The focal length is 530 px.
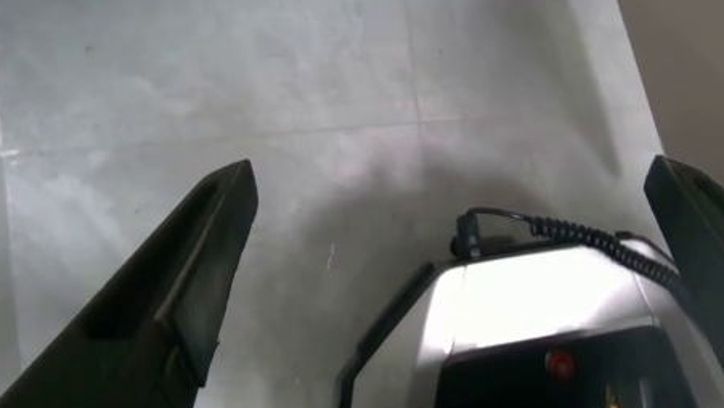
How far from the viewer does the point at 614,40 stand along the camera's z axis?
2.637ft

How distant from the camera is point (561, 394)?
0.541 metres

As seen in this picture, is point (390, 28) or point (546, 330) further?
point (390, 28)

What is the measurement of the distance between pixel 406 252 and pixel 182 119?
0.370 meters

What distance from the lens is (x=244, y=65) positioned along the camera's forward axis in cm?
75.5

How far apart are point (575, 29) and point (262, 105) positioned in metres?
0.499

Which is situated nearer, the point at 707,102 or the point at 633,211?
the point at 707,102

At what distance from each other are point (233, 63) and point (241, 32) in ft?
0.147

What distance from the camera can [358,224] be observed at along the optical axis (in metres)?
0.772

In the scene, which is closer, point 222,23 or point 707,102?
point 707,102

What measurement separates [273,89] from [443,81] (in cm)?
25.0

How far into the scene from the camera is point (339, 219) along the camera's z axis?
30.31 inches

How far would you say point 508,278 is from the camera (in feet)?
1.767

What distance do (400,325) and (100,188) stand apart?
0.470 meters

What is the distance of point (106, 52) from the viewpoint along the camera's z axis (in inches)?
29.13

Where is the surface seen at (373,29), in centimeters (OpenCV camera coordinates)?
(1.8, -25.6, 76.6)

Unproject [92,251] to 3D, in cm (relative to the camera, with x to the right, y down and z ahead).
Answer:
(-36.5, 6.5, 74.7)

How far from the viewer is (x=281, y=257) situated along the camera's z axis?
764mm

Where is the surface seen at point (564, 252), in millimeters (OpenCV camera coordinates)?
(217, 53, 539)

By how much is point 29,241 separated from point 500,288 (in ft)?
2.042

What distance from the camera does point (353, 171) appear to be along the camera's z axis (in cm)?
76.9
